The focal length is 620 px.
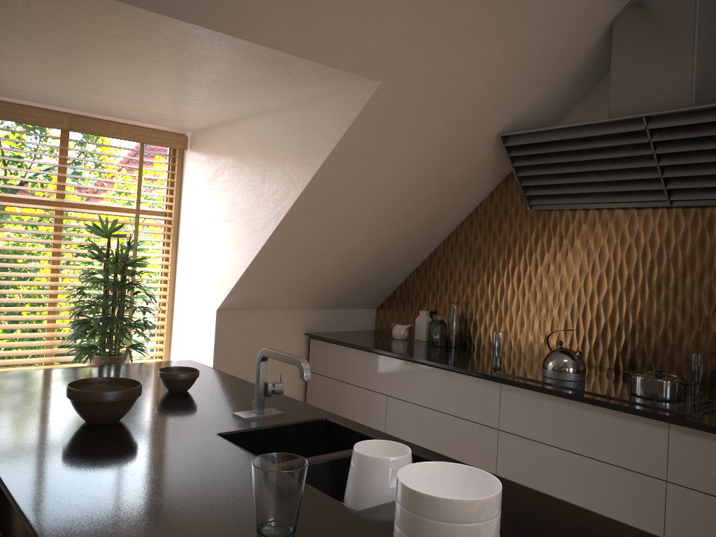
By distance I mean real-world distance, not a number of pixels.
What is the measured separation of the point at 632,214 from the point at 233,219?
2.13 meters

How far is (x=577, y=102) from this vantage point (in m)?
3.30

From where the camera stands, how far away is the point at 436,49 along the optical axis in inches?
102

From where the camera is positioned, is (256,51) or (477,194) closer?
(256,51)

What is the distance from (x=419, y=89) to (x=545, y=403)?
1479mm

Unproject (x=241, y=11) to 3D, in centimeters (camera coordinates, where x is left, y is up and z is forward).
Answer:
(40, 79, 212)

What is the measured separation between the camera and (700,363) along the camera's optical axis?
2.65 metres

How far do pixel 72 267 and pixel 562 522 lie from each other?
3203 millimetres

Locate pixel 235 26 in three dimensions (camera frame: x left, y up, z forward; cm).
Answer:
(42, 75, 215)

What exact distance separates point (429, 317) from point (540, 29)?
6.33ft

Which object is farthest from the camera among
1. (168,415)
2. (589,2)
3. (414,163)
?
(414,163)

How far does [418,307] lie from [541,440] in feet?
5.10

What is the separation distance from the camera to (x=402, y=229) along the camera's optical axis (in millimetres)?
3691

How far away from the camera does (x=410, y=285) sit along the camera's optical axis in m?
4.20

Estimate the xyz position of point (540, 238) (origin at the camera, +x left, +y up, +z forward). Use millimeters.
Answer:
(-1013, 19, 3446)

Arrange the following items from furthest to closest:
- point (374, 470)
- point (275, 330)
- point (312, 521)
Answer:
point (275, 330), point (374, 470), point (312, 521)

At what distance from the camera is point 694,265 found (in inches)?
111

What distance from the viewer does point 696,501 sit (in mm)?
2196

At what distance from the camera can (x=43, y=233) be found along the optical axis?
140 inches

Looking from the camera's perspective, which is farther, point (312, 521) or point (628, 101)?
point (628, 101)

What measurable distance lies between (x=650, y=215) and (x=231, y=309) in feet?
7.68

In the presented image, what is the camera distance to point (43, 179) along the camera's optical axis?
365 centimetres
